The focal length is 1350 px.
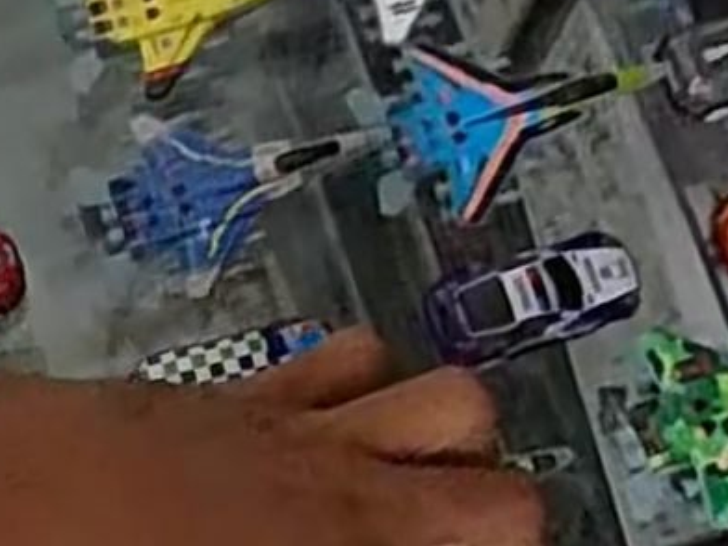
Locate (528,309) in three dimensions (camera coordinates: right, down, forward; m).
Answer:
(0.048, 0.011, 0.412)

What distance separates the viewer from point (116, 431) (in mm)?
311

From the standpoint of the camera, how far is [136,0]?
42.7cm

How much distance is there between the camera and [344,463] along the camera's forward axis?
325mm

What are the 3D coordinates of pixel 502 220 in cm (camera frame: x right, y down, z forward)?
(4.1, -1.6, 42.9)

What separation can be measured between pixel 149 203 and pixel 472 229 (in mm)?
99

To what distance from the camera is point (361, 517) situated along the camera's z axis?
31.4 centimetres

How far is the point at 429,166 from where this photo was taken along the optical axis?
1.398 ft

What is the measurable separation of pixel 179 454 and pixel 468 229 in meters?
0.145

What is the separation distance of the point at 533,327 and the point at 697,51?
10.4cm

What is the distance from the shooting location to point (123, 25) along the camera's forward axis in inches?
16.84

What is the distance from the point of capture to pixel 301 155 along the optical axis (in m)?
0.413

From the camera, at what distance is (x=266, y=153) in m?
0.413

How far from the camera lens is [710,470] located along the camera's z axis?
16.04 inches

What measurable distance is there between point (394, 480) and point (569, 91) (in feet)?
0.513

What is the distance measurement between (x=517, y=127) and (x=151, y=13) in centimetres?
11.8

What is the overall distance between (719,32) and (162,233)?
184 millimetres

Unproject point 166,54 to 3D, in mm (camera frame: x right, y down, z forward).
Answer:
(-62, -68, 427)
